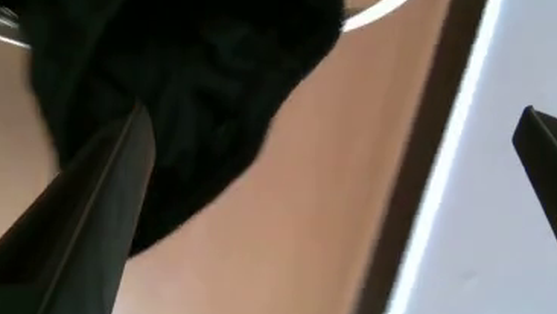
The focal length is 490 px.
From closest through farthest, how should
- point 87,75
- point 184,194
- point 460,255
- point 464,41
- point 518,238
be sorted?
point 87,75
point 184,194
point 518,238
point 460,255
point 464,41

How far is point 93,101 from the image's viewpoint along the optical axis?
0.923 ft

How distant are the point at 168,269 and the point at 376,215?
1.031 feet

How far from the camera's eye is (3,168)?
60.7 centimetres

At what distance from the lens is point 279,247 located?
0.72 m

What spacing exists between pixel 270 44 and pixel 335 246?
0.51m

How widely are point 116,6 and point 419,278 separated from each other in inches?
20.97

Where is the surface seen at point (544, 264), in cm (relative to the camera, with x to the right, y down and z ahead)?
(26.1, 10.5, 47.3)

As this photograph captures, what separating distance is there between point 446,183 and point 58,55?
51.4 cm

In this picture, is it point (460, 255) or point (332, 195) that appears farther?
point (332, 195)

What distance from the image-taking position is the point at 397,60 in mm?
723

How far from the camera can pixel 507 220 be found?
53.0cm

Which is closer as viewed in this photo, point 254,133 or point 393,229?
point 254,133

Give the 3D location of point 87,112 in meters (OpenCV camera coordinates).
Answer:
(-0.106, -0.025, 0.280)

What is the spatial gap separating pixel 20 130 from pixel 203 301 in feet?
1.06

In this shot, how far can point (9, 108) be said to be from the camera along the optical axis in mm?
598

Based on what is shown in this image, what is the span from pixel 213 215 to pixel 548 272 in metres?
0.41

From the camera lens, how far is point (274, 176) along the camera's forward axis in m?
0.70

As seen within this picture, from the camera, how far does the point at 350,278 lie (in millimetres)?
759

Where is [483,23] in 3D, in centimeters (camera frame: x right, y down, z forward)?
(27.2, -17.7, 64.0)

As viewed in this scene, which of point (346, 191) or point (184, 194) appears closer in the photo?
point (184, 194)

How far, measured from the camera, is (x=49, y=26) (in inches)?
10.74

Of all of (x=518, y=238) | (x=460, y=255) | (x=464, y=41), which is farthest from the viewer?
(x=464, y=41)
